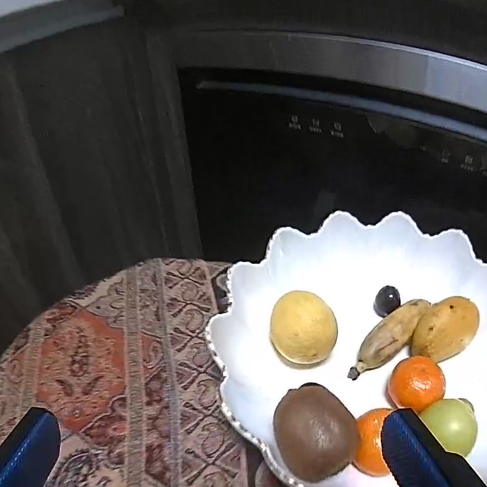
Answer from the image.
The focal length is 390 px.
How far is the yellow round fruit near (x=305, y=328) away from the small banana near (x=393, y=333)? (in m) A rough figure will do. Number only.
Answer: 0.08
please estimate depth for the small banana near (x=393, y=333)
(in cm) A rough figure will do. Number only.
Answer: 30
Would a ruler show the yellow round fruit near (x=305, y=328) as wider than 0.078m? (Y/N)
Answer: N.
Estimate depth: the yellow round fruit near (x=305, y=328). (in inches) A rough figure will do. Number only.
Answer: 11
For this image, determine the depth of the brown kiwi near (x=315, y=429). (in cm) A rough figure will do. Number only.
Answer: 22
